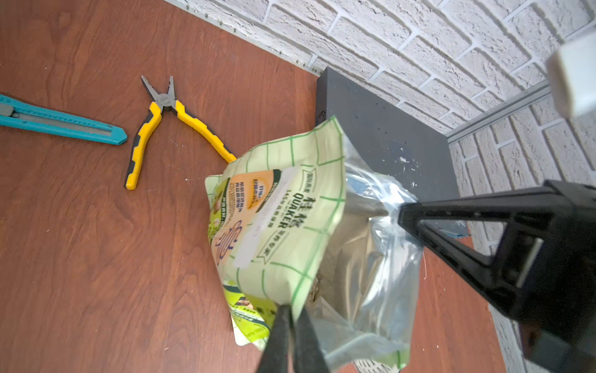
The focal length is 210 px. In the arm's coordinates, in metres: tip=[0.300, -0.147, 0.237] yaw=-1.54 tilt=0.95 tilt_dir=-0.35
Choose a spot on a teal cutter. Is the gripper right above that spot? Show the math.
Teal cutter: at (52, 123)
Going straight down, the gripper lands at: (269, 304)
Gap right in the picture ≈ -0.209 m
Gap up in the picture ≈ 0.174 m
Picture right, in the arm's axes = (cos(yaw), sin(yaw)) = (cos(-1.54), sin(-1.54)) = (0.031, -1.000)
Picture up, in the arm's axes = (-sin(yaw), cos(yaw)) = (1.000, 0.031)
Move = gap right × picture right + gap up × picture up = -0.209 × (0.031, -1.000) + 0.174 × (1.000, 0.031) = (0.168, 0.214) m
Target = tip + move = (0.300, -0.147) + (0.168, 0.214) = (0.468, 0.067) m
Length of the move = √(0.168² + 0.214²) = 0.272 m
Lined up (within 0.02 m)? 0.272 ≥ 0.02, so no
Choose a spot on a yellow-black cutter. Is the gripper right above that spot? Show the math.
Yellow-black cutter: at (164, 100)
Going straight down, the gripper lands at: (269, 304)
Gap right in the picture ≈ -0.109 m
Gap up in the picture ≈ 0.244 m
Picture right, in the arm's axes = (cos(yaw), sin(yaw)) = (cos(-1.54), sin(-1.54)) = (0.031, -1.000)
Picture up, in the arm's axes = (-sin(yaw), cos(yaw)) = (1.000, 0.031)
Move = gap right × picture right + gap up × picture up = -0.109 × (0.031, -1.000) + 0.244 × (1.000, 0.031) = (0.241, 0.117) m
Target = tip + move = (0.300, -0.147) + (0.241, 0.117) = (0.541, -0.030) m
Length of the move = √(0.241² + 0.117²) = 0.268 m
Lined up (within 0.02 m)? 0.268 ≥ 0.02, so no
